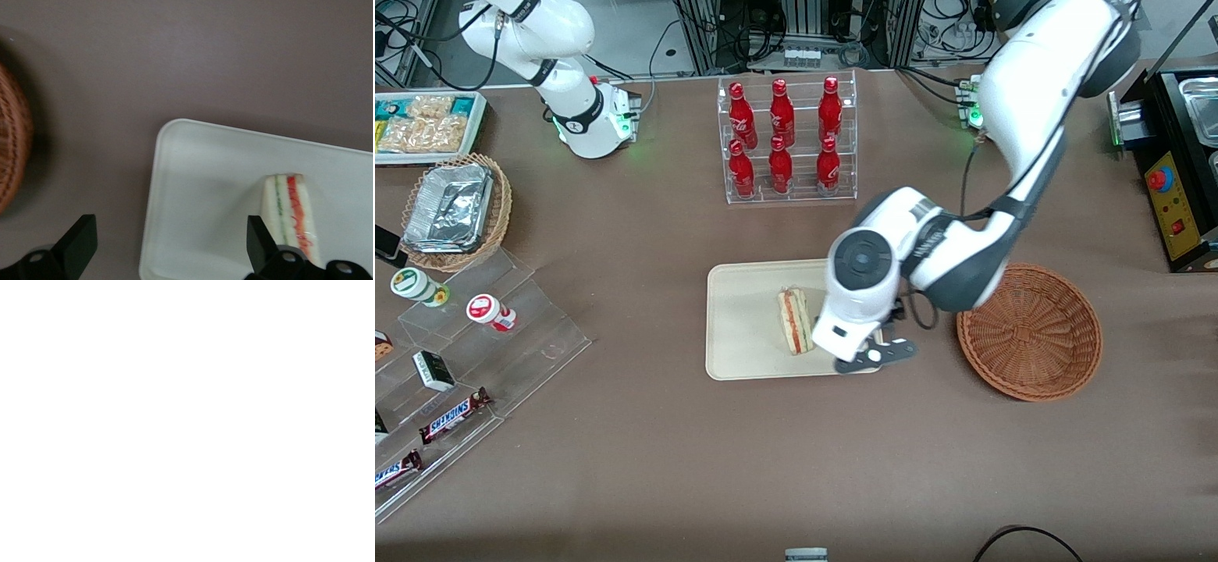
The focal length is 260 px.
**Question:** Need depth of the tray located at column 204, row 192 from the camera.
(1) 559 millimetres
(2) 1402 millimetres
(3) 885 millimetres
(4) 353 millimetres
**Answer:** 4

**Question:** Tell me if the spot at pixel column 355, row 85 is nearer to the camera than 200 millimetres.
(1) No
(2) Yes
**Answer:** 1

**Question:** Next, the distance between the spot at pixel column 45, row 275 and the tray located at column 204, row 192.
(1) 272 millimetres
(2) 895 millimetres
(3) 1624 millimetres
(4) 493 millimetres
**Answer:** 1

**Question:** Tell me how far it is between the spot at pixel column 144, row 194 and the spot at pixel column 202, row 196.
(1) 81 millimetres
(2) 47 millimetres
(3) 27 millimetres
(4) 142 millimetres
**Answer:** 1

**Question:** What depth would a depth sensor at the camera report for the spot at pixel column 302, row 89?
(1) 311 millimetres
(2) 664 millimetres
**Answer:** 1

